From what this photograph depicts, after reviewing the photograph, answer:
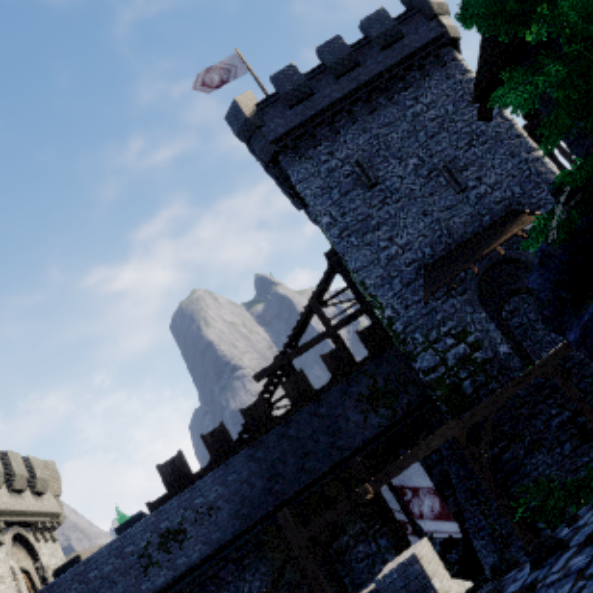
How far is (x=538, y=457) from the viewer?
22.5 meters

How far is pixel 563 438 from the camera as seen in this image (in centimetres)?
2234

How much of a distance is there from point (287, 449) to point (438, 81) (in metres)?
17.4

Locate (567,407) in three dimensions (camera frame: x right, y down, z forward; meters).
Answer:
(10.18, 4.09, 22.62)

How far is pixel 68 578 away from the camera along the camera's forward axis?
2803 centimetres

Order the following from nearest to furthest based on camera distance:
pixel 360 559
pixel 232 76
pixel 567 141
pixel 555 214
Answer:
pixel 555 214
pixel 567 141
pixel 360 559
pixel 232 76

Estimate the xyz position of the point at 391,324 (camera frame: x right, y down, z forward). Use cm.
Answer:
(404, 101, 2558)

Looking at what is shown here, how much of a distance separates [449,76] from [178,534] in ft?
73.4

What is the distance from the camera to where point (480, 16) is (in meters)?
7.02

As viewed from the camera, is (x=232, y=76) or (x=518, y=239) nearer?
(x=518, y=239)

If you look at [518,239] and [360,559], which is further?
[360,559]

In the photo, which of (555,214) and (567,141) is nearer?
(555,214)

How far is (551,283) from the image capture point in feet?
25.5

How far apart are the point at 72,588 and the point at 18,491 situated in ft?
22.4

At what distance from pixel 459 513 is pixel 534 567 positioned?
2146 cm

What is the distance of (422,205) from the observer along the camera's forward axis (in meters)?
26.0

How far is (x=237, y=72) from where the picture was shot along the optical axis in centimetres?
3097

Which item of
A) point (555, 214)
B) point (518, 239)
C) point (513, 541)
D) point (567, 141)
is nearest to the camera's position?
point (555, 214)

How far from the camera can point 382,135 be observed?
27.1 meters

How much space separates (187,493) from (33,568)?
32.4 ft

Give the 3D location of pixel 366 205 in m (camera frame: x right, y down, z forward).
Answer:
(3.16, -4.11, 26.70)

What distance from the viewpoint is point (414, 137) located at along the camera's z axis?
2666 centimetres

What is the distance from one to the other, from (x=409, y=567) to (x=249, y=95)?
22300mm
